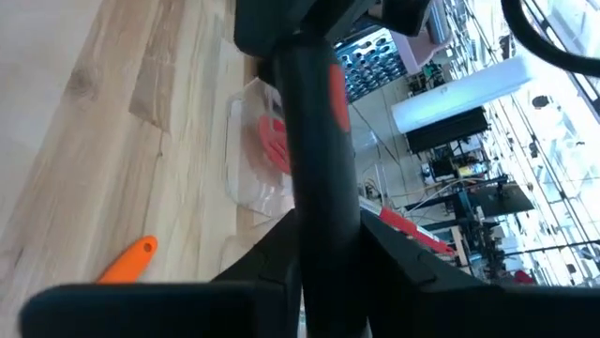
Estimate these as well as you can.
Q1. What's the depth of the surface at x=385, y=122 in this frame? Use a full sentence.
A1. Measured from the camera, the surface at x=385, y=122 is 188.6 inches away.

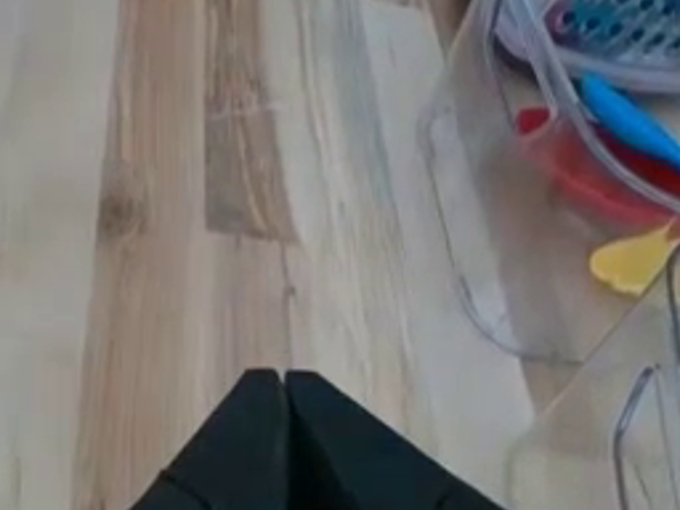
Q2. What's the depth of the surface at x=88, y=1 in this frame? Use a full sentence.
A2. Measured from the camera, the surface at x=88, y=1 is 16.0 inches away.

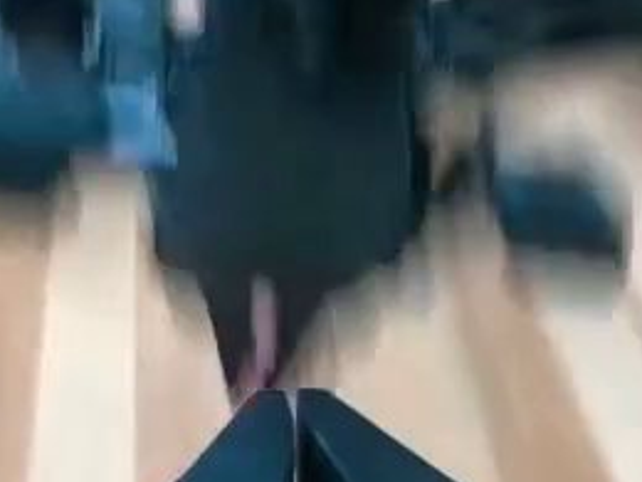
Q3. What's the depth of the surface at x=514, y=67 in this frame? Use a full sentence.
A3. Measured from the camera, the surface at x=514, y=67 is 19.1 inches away.

